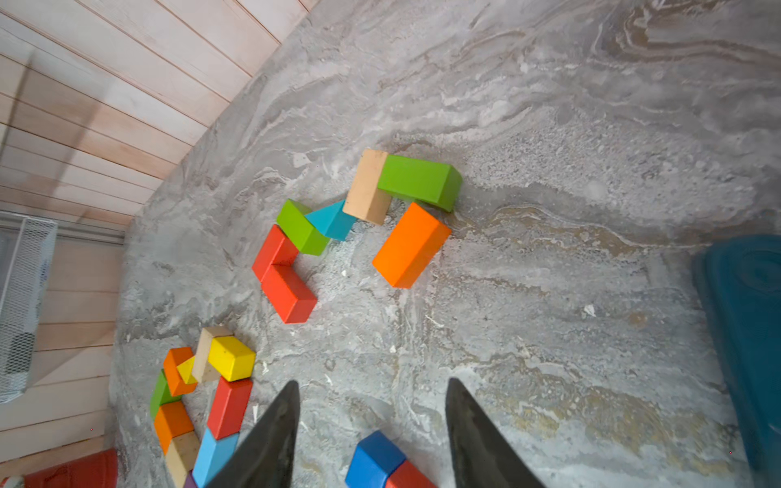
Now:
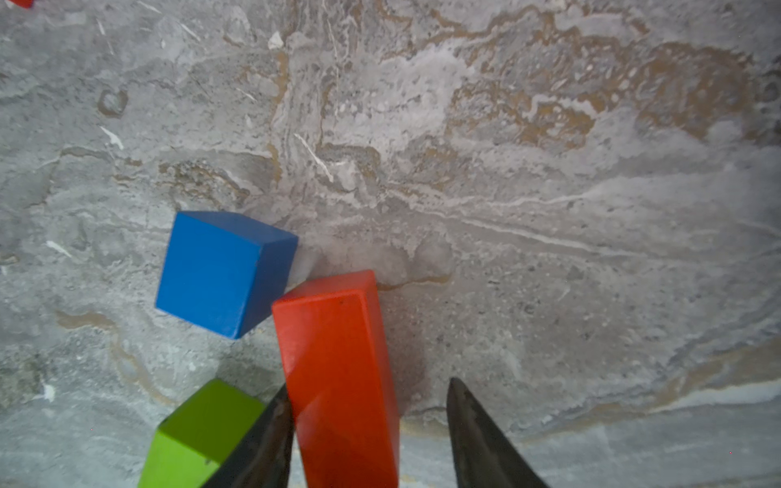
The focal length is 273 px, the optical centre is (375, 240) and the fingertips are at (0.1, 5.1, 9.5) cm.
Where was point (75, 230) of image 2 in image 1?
[311, 419]
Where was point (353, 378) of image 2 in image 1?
out of view
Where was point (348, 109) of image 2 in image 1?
[425, 388]
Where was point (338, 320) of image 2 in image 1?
out of view
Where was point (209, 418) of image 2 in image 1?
out of view
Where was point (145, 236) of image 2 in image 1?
[337, 430]
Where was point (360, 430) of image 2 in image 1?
out of view
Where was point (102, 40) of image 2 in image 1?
[328, 337]
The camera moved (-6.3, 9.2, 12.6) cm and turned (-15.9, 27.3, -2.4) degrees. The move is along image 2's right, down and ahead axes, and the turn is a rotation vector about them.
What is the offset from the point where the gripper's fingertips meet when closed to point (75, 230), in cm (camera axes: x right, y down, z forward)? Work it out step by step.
Same point in image 1: (311, 419)
Lens distortion: small, but non-square pixels can throw off triangulation
Depth by eye ≈ 12.2 cm
Right of the camera = (x - centre x) × depth / focal length = (75 - 375) × 12.2 / 273 = -13.4 cm
Down from the camera = (y - centre y) × depth / focal length = (230 - 240) × 12.2 / 273 = -0.4 cm
Offset = (right, down, depth) - fingertips = (-13.4, -0.4, 12.2) - (0.1, 5.1, 9.5) = (-13.5, -5.5, 2.7) cm
If I closed now, would that point be between the fingertips? no
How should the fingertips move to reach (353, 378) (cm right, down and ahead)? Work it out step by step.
Same point in image 1: out of view, so can't triangulate
Depth by eye ≈ 7.6 cm
Right of the camera ≈ -0.6 cm
Down from the camera ≈ 3.6 cm
Offset = (right, down, depth) - fingertips = (-0.6, 3.6, 7.6) - (0.1, 5.1, 9.5) = (-0.7, -1.5, -1.9) cm
If I closed now, would that point be between the fingertips? no
